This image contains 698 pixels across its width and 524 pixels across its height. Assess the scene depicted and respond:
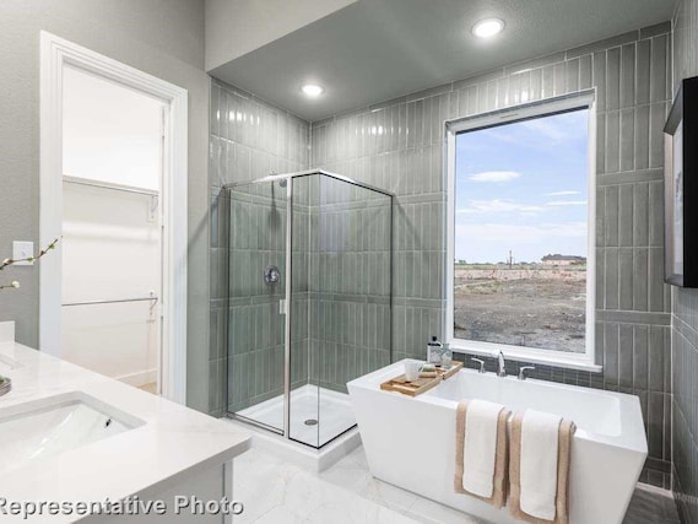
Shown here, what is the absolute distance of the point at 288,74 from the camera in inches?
109

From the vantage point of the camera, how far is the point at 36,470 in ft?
2.38

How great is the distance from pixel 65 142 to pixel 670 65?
4450 millimetres

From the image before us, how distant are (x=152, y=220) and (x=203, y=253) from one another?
1554 millimetres

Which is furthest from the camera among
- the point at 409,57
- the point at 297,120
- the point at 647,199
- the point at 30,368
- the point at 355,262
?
the point at 297,120

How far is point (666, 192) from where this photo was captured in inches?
72.5

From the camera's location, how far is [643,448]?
1456mm

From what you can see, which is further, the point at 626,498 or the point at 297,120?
the point at 297,120

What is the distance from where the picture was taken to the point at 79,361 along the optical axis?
3612 millimetres

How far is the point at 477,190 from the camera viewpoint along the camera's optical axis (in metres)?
2.84

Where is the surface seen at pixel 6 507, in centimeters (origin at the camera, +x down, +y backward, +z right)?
(38, -62, -52)

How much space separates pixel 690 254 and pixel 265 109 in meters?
2.97

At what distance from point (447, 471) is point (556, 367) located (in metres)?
1.01

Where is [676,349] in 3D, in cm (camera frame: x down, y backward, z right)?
(45, -192, 168)

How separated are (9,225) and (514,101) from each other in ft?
9.71

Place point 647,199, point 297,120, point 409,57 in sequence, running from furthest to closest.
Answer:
point 297,120 > point 409,57 > point 647,199

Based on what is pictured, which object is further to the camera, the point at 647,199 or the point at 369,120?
the point at 369,120

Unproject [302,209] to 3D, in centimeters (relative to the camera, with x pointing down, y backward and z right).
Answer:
(-36, -268, -32)

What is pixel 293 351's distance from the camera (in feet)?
8.82

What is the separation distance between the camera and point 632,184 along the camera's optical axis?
214 centimetres

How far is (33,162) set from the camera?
2031 millimetres

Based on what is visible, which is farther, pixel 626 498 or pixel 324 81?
pixel 324 81

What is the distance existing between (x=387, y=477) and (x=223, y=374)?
1.46 metres
